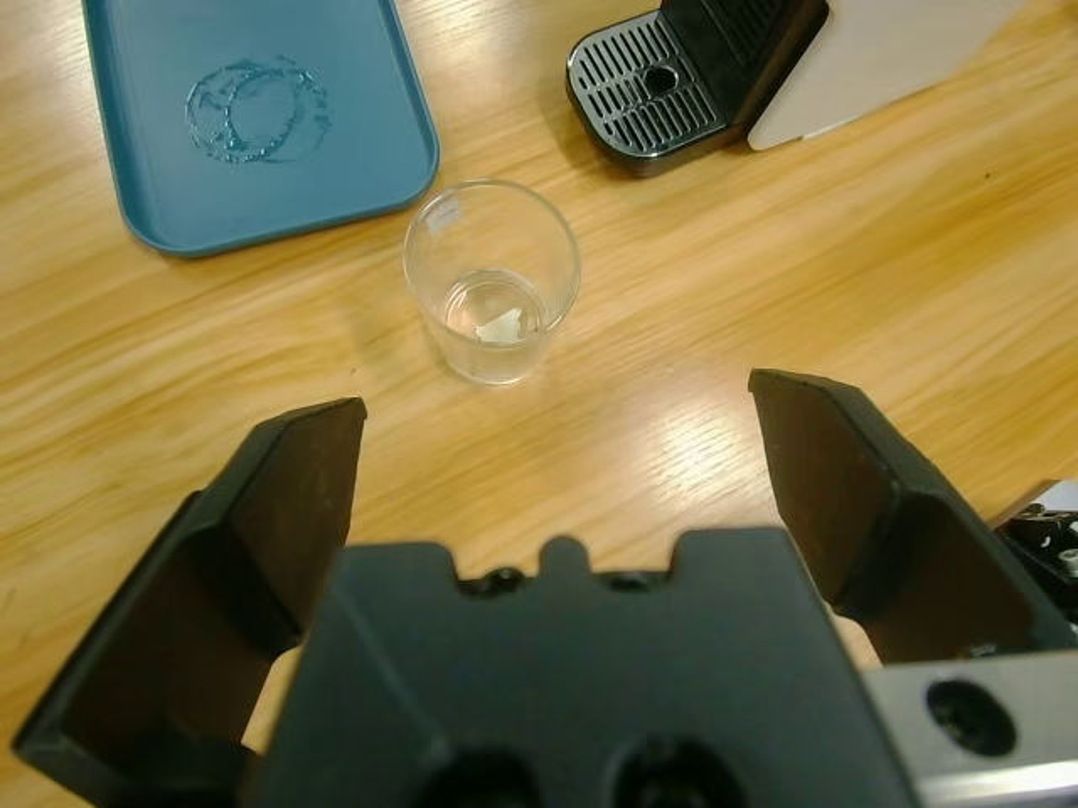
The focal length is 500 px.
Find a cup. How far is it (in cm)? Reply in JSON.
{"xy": [492, 256], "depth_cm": 28.8}
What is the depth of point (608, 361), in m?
0.29
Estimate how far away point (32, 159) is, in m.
0.26
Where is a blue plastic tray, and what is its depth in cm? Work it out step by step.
Position in the image: (263, 118)
Endpoints: (106, 134), (417, 80)
Size in pixels = √((417 - 106)² + (134 - 80)²) = 316 px
Physical size ≈ 17.2 cm
Distance from the camera = focal length × physical size / size in pixels = 500 × 17.2 / 316 = 27.2 cm
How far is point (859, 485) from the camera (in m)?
0.08
